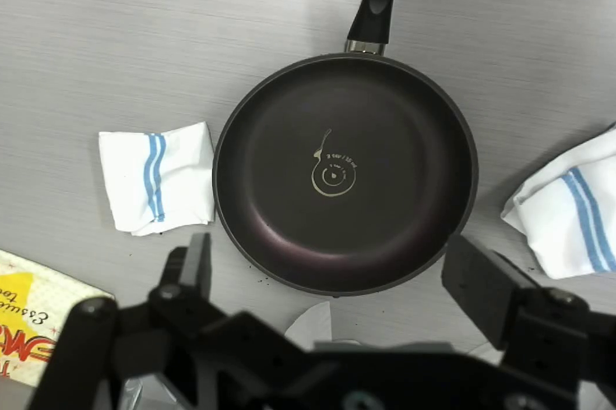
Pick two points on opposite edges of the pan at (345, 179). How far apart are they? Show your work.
Physical size ≈ 32.0 cm
Edge pixels: (247, 258), (442, 90)
Apparent size = √((442 - 247)² + (258 - 90)²) = 257 px
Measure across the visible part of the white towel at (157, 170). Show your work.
Physical size ≈ 14.7 cm
Edge pixels: (154, 133), (164, 230)
Apparent size = √((164 - 154)² + (230 - 133)²) = 98 px
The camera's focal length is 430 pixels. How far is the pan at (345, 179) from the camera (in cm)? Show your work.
Depth = focal length · physical size / apparent size = 430 · 32.0 / 257 = 53.5 cm
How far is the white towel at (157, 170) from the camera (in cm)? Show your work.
Depth = focal length · physical size / apparent size = 430 · 14.7 / 98 = 64.5 cm
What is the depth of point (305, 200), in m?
0.61
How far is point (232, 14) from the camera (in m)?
0.54
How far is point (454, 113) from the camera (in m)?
0.48
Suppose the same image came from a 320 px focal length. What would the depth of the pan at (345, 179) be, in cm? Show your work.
Depth = focal length · physical size / apparent size = 320 · 32.0 / 257 = 39.8 cm
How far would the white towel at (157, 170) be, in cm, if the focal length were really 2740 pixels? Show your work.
Depth = focal length · physical size / apparent size = 2740 · 14.7 / 98 = 411.0 cm
